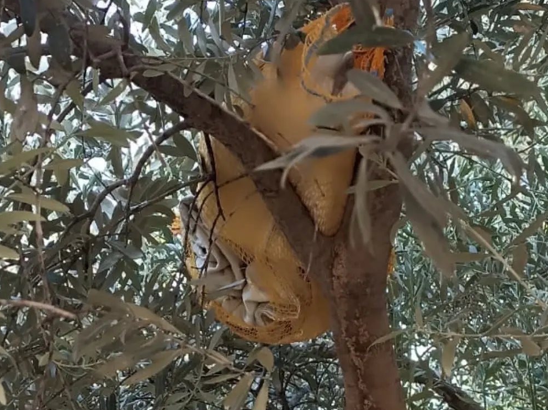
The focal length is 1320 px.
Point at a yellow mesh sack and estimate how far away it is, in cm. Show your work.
Location: (246, 220)
Edge pixels: (237, 332), (334, 8)
Apparent size = sqrt((334 - 237)^2 + (332 - 8)^2) = 338 px
Real size ≈ 44.6 cm
Distance = focal length * real size / apparent size = 1320 * 44.6 / 338 = 174.2 cm
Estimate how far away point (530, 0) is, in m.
2.02
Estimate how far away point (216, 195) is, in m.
1.69
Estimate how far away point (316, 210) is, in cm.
164.7
